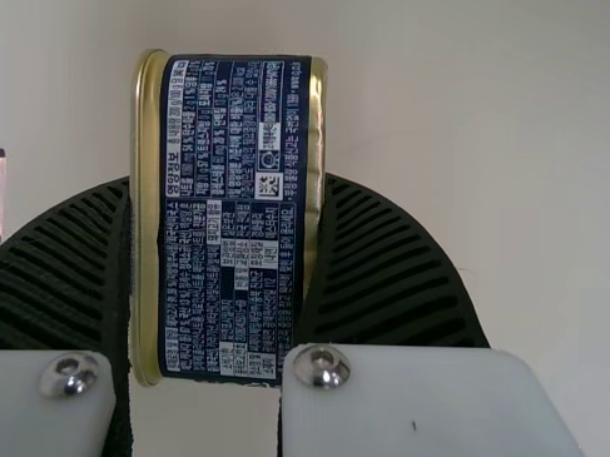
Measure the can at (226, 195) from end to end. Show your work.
Physical size: about 7.9 cm
Opposite edges: (222, 381), (230, 56)
Apparent size = sqrt((230 - 222)^2 + (381 - 56)^2) = 325 px
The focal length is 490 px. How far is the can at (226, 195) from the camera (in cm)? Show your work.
Distance = focal length * physical size / apparent size = 490 * 7.9 / 325 = 11.9 cm
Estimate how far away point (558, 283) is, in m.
0.20
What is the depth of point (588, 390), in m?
0.20
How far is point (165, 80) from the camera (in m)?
0.12
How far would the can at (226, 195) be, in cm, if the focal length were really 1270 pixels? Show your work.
Distance = focal length * physical size / apparent size = 1270 * 7.9 / 325 = 30.9 cm
